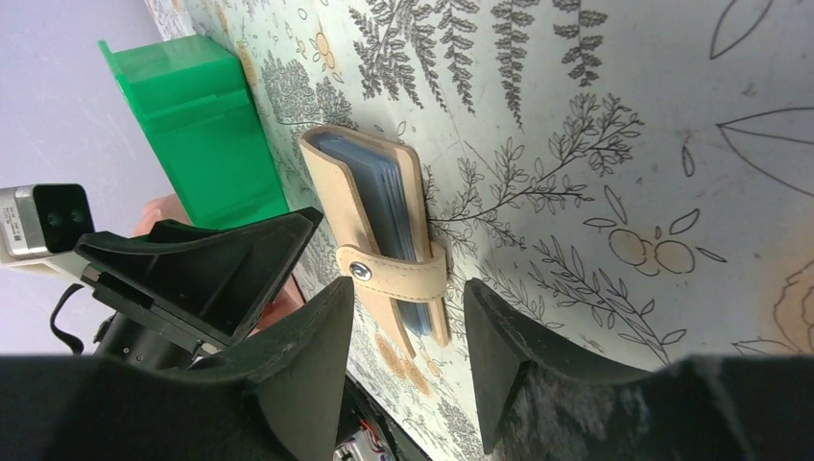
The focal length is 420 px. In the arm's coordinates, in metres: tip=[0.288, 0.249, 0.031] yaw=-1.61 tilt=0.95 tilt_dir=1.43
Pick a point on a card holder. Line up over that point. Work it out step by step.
Card holder: pixel (391, 279)
Going straight down, the gripper lands at: (463, 254)
Gap right in the picture ≈ -0.013 m
Gap up in the picture ≈ -0.011 m
Picture right, in the arm's axes = (cos(yaw), sin(yaw)) = (cos(-1.61), sin(-1.61)) = (-0.039, -0.999)
Picture up, in the arm's axes = (-sin(yaw), cos(yaw)) = (0.999, -0.039)
Move = gap right × picture right + gap up × picture up = -0.013 × (-0.039, -0.999) + (-0.011) × (0.999, -0.039) = (-0.010, 0.013) m
Target = tip + move = (0.288, 0.249) + (-0.010, 0.013) = (0.278, 0.262) m
Length of the move = √((-0.010)² + 0.013²) = 0.016 m
Lined up already (within 0.02 m)? 0.016 < 0.02, so yes
